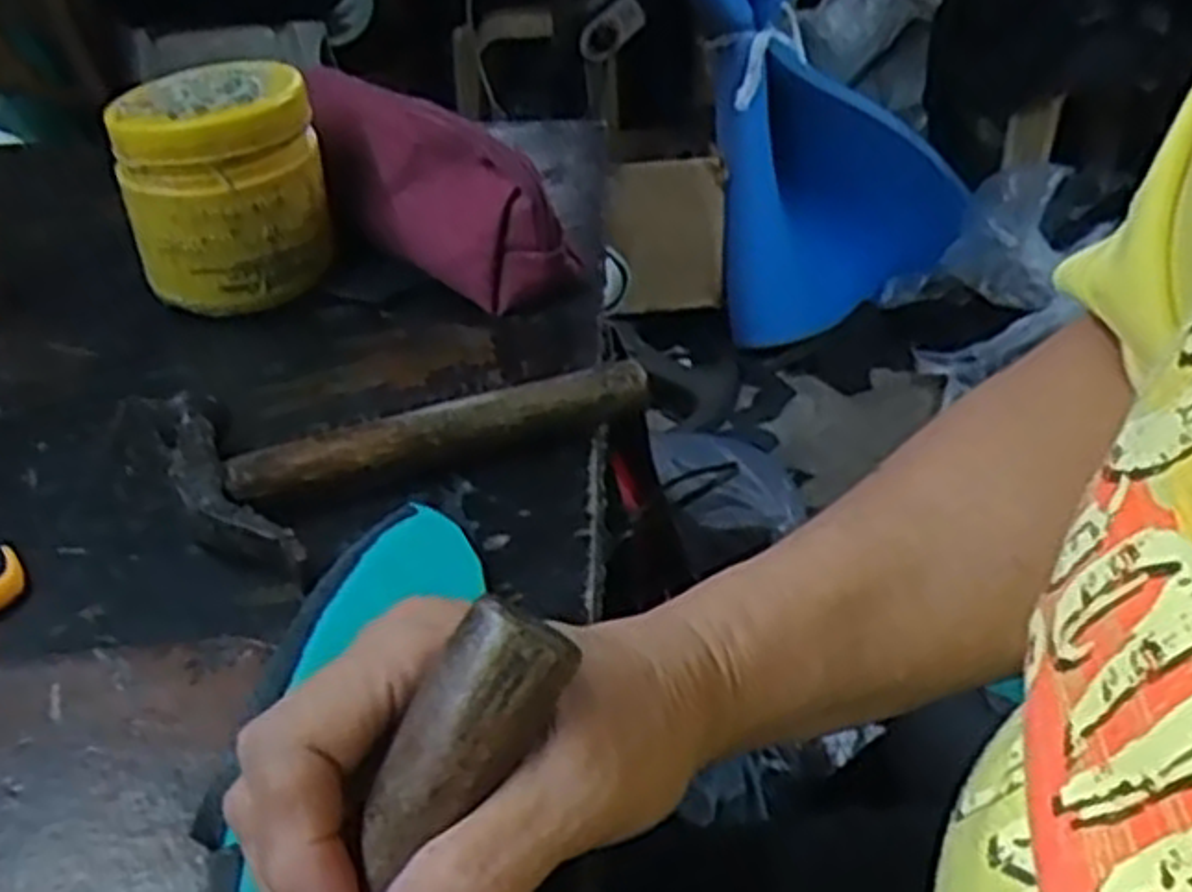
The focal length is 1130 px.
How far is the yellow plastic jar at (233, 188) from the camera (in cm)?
55.9
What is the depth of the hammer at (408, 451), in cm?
43.9
